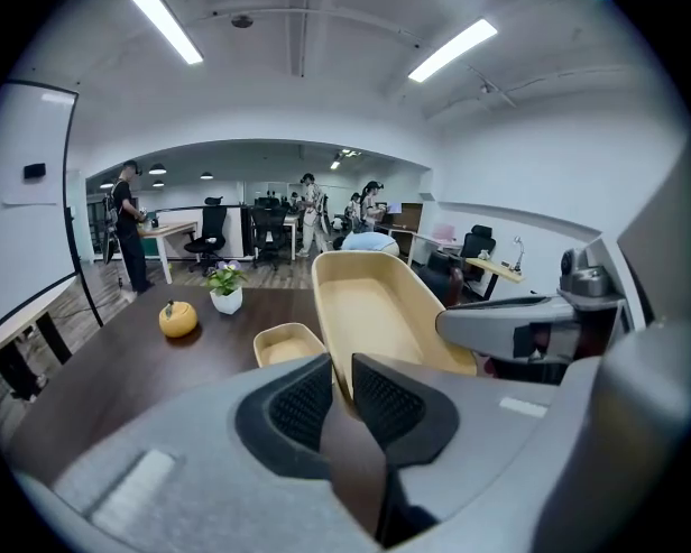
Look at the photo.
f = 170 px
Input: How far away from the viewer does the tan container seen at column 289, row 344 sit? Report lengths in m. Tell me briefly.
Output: Approximately 0.34 m.
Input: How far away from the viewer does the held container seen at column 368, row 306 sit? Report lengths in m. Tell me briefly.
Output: Approximately 0.17 m.
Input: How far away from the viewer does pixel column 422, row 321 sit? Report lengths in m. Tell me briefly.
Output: Approximately 0.15 m.
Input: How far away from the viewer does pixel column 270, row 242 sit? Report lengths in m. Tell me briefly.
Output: Approximately 2.39 m.
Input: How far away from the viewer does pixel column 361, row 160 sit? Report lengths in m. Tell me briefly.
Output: Approximately 5.06 m.
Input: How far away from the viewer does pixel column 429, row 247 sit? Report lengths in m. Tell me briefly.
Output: Approximately 3.20 m.
